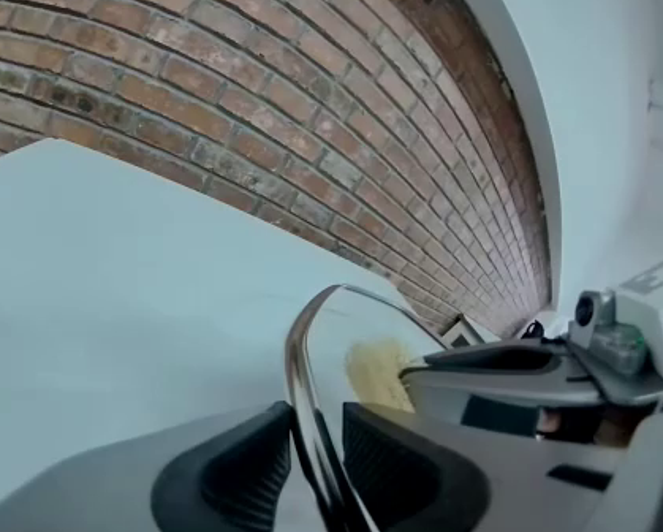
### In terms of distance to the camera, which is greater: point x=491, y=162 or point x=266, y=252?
Farther: point x=491, y=162

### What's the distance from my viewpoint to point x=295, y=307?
Approximately 287 mm.

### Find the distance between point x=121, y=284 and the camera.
Around 151 mm.

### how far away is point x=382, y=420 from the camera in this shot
That's 76 mm.

